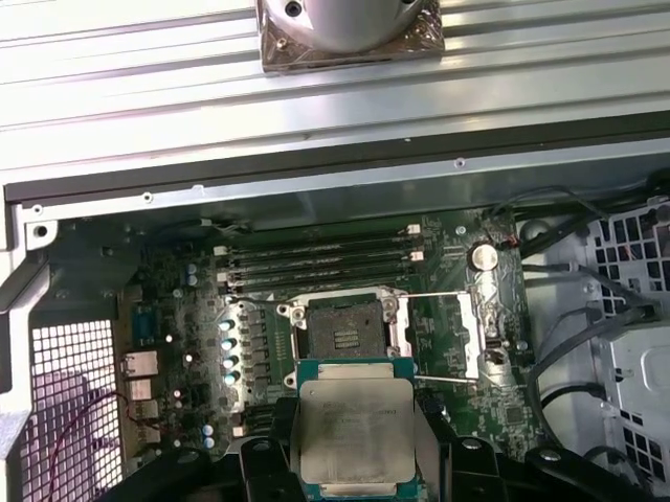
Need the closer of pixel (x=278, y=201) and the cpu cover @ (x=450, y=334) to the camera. Pixel (x=278, y=201).
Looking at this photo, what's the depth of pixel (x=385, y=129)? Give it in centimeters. 35.9 centimetres.
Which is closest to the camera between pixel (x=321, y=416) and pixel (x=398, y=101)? Pixel (x=321, y=416).
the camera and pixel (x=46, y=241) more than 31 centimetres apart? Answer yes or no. No.
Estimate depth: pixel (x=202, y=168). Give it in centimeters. 18.3 centimetres.
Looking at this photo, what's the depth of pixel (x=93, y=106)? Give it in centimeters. 36.4 centimetres.
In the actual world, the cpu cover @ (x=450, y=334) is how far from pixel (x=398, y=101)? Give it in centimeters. 20.2 centimetres.
